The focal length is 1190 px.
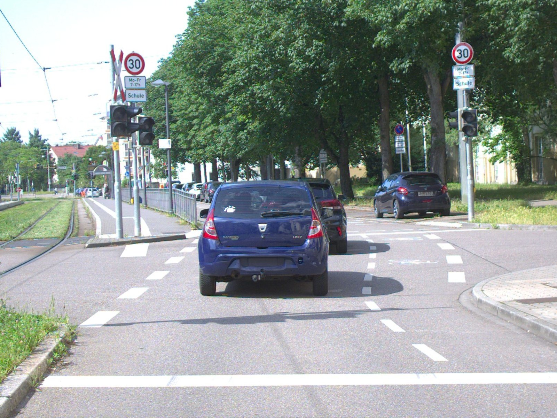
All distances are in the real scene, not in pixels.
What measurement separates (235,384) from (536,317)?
459 centimetres

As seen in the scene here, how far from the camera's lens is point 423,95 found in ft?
184

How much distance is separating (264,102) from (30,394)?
156 ft

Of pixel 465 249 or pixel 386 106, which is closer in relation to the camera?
pixel 465 249

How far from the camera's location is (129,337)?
11551 mm

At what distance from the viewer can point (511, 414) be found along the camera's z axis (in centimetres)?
769

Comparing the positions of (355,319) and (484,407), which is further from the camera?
(355,319)

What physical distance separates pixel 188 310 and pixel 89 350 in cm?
317

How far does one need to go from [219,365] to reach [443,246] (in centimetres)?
1438

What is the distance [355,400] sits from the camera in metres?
8.08

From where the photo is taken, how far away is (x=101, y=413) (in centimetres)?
769

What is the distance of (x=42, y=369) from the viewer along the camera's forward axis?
29.3ft

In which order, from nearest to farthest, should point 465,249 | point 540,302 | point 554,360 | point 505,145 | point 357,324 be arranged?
point 554,360 < point 357,324 < point 540,302 < point 465,249 < point 505,145

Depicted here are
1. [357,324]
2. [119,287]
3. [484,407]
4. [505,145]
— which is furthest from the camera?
[505,145]

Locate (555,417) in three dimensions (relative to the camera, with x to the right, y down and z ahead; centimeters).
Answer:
(176, 131, 756)

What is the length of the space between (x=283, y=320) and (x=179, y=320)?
3.67 feet

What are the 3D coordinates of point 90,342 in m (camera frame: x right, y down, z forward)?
(-1.74, 1.22, 11.04)

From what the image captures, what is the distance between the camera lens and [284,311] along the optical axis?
13810mm

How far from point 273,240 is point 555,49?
62.4 ft

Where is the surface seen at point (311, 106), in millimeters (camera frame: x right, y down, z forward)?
(1621, -5061, 59386)

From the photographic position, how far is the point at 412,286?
55.0 feet

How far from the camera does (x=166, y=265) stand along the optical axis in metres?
20.7

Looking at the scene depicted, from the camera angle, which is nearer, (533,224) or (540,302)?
(540,302)
